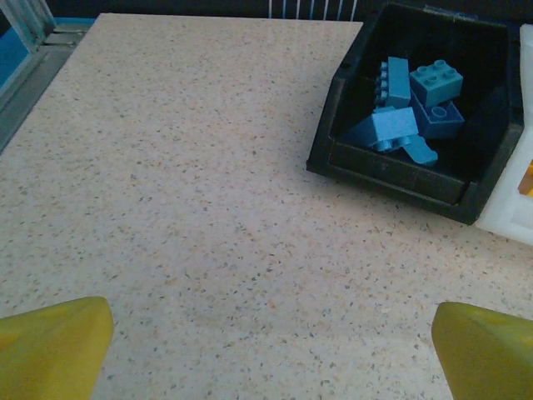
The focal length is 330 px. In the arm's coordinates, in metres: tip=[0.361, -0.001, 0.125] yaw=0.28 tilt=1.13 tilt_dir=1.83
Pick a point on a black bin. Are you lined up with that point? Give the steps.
Black bin: at (391, 171)
Spot straight below the gripper: (263, 381)
Gap right in the picture ≈ 0.085 m
Gap up in the picture ≈ 0.124 m
Picture right, in the arm's axes = (cos(yaw), sin(yaw)) = (cos(0.28), sin(0.28)) = (0.961, 0.276)
Picture up, in the arm's axes = (-sin(yaw), cos(yaw)) = (-0.276, 0.961)
Move = gap right × picture right + gap up × picture up = 0.085 × (0.961, 0.276) + 0.124 × (-0.276, 0.961) = (0.047, 0.143) m
New position = tip + move = (0.361, -0.001) + (0.047, 0.143) = (0.408, 0.142) m
Length of the move = √(0.047² + 0.143²) = 0.151 m
Lined up (within 0.02 m)? 0.151 ≥ 0.02, so no
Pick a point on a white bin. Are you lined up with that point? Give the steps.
White bin: at (512, 220)
Spot straight below the gripper: (263, 381)
Gap right in the picture ≈ 0.155 m
Gap up in the picture ≈ 0.087 m
Picture right, in the arm's axes = (cos(yaw), sin(yaw)) = (cos(0.28), sin(0.28)) = (0.961, 0.276)
Picture up, in the arm's axes = (-sin(yaw), cos(yaw)) = (-0.276, 0.961)
Move = gap right × picture right + gap up × picture up = 0.155 × (0.961, 0.276) + 0.087 × (-0.276, 0.961) = (0.125, 0.126) m
New position = tip + move = (0.361, -0.001) + (0.125, 0.126) = (0.486, 0.125) m
Length of the move = √(0.125² + 0.126²) = 0.177 m
Lined up (within 0.02 m)? 0.177 ≥ 0.02, so no
